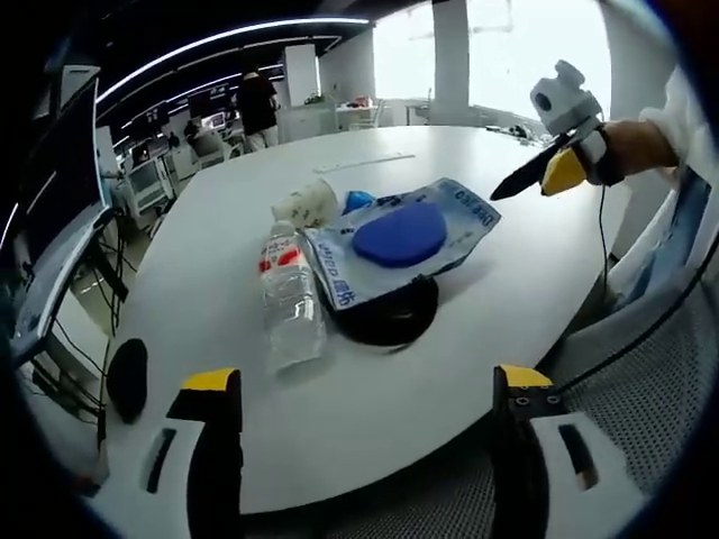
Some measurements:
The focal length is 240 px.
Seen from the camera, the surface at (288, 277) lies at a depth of 19 cm.
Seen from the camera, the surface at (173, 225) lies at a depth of 42 cm.
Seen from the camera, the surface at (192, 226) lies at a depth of 40 cm.
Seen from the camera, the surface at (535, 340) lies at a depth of 18 cm.
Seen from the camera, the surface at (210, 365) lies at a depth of 18 cm.
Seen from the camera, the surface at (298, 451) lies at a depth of 13 cm.
